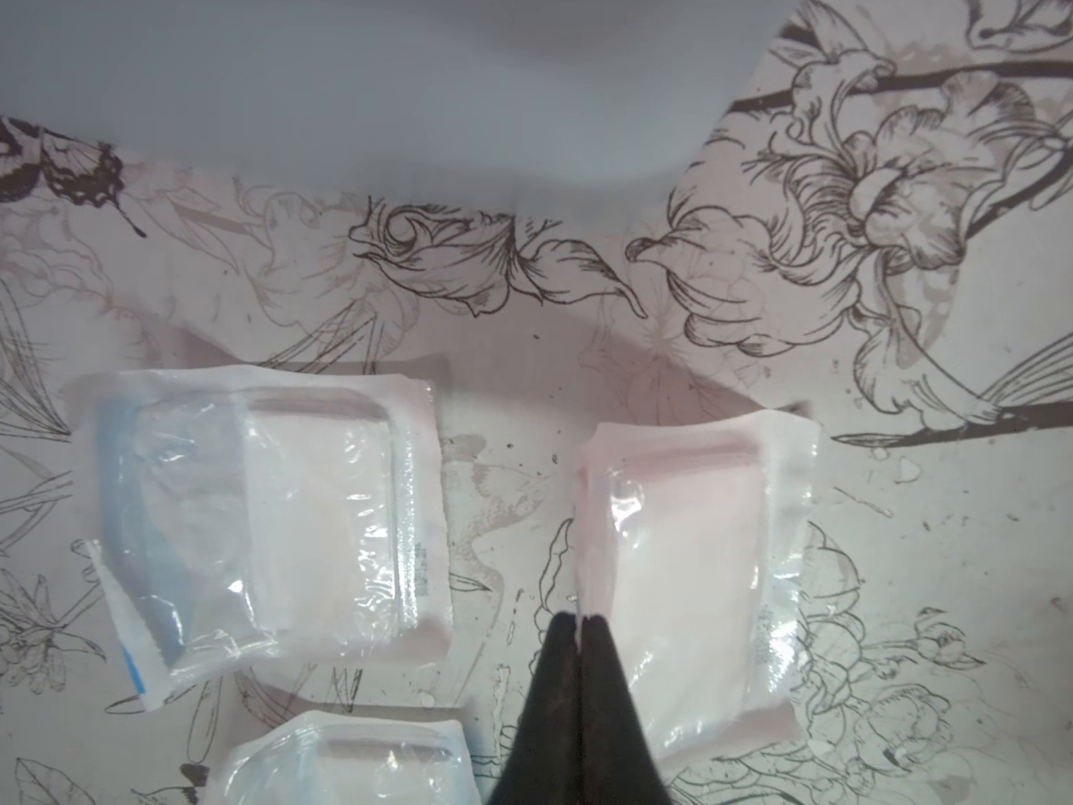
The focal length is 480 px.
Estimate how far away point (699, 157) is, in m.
0.135
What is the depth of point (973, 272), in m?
0.134
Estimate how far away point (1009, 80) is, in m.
0.127
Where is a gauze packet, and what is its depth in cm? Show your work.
Pixel: (258, 482)
Opposite edges: (244, 366), (282, 656)
Apparent size = √((282 − 244)² + (656 − 366)²) = 292 px
Physical size ≈ 9.7 cm
Depth = focal length × physical size / apparent size = 480 × 9.7 / 292 = 15.9 cm
